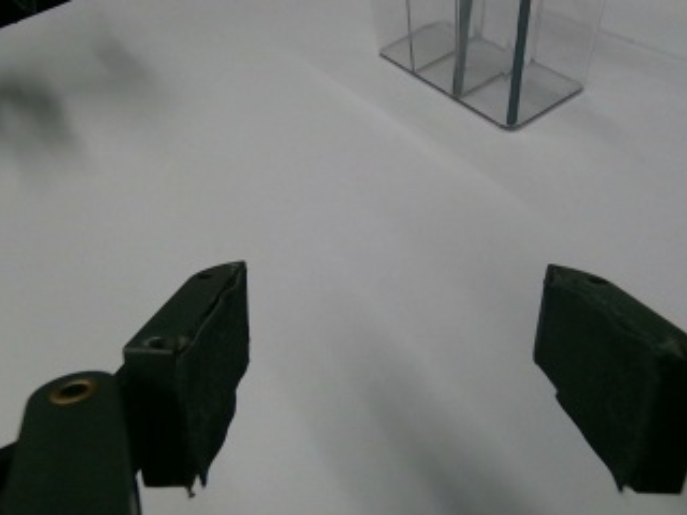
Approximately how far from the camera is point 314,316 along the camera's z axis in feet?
0.65

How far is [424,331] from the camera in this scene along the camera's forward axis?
185 millimetres

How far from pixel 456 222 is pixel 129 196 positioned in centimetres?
19.0

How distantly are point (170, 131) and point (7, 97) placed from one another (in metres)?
0.19

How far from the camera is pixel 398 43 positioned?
0.964 feet

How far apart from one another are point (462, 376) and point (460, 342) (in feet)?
0.05

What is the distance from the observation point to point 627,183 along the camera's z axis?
212 millimetres

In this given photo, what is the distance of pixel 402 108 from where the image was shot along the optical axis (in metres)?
0.28

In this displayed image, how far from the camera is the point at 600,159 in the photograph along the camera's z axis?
22.4 centimetres

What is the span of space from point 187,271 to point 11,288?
10.2cm

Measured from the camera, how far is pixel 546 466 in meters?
0.15

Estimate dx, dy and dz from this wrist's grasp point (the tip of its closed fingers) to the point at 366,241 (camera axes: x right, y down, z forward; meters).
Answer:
(0.001, -0.014, 0.107)

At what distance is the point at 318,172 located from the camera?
25.6cm

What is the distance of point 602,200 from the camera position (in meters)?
0.21

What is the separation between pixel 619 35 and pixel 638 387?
11.80 inches

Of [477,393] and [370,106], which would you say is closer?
[477,393]

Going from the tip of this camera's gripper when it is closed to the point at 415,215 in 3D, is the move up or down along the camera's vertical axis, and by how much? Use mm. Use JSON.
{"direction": "up", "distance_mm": 27}

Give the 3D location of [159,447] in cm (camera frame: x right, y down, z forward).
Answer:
(-2.7, 2.9, 7.0)

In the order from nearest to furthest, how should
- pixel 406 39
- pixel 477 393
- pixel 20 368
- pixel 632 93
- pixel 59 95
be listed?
1. pixel 477 393
2. pixel 20 368
3. pixel 632 93
4. pixel 406 39
5. pixel 59 95

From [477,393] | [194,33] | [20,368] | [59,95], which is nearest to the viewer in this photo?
[477,393]

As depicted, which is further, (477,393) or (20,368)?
(20,368)

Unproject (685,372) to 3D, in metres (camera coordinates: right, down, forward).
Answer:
(0.048, 0.016, 0.064)

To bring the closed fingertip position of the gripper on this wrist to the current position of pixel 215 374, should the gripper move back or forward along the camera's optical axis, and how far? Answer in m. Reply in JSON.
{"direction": "back", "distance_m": 0.034}

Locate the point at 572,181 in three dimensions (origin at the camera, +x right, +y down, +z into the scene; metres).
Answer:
(0.108, -0.036, 0.219)

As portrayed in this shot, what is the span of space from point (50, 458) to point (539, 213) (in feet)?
0.67

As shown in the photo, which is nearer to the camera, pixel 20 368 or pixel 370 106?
pixel 20 368

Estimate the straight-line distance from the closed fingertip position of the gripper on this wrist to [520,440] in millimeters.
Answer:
84
